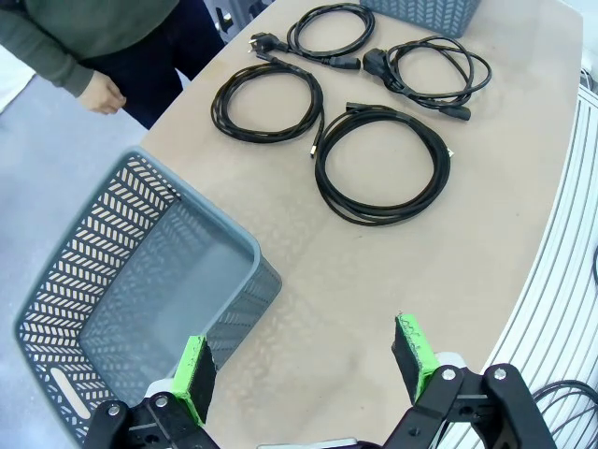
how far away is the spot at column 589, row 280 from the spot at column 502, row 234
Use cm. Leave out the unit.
14.8
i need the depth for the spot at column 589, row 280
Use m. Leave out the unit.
0.319
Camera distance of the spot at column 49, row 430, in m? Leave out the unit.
1.203
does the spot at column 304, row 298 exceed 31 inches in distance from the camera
No.
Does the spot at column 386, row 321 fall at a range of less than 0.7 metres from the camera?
Yes.
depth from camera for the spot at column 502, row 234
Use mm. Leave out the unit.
363
